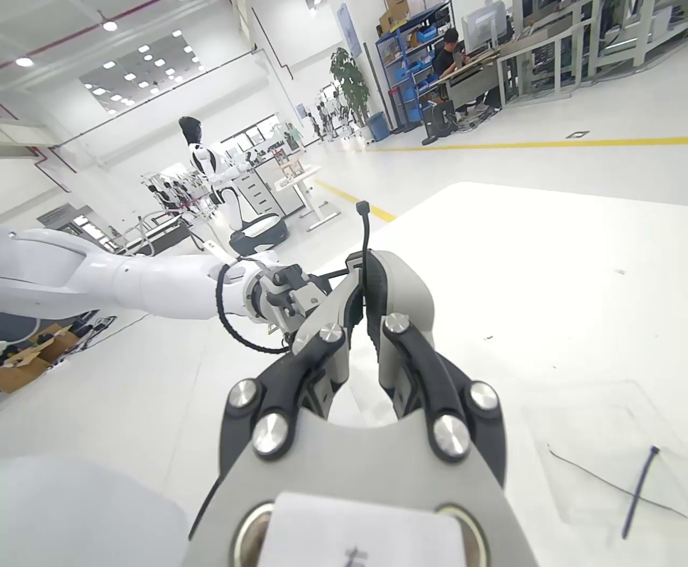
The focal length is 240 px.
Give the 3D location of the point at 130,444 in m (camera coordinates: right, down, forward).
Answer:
(-1.416, 1.084, 1.443)

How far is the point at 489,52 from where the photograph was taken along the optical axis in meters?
3.276

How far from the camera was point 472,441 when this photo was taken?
61mm

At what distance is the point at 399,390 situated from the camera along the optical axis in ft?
0.282

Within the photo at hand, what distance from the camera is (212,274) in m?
0.328

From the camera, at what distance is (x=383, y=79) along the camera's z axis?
440.6 centimetres

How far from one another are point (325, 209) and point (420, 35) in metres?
3.460

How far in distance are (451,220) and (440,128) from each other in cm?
365.0

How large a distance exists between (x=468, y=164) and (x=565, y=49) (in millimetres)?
1953

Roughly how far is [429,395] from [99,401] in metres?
3.130

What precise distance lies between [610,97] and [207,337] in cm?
431.8

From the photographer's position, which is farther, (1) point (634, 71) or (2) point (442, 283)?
(1) point (634, 71)

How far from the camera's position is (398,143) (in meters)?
4.374

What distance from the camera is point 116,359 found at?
2.462m

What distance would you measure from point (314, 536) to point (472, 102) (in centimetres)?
483.6

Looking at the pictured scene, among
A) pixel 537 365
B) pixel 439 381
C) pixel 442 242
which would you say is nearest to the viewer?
pixel 439 381

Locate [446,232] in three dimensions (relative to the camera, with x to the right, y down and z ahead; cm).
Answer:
(20.2, -8.1, 58.8)

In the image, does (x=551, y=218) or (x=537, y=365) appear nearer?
(x=537, y=365)

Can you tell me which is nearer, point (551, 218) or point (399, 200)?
point (551, 218)

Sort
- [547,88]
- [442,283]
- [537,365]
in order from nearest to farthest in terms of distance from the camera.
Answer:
[537,365] < [442,283] < [547,88]

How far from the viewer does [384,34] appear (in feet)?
13.338

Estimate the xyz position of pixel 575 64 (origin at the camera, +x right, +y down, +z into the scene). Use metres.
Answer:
(2.442, -2.326, 2.771)

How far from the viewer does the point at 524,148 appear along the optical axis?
2279mm
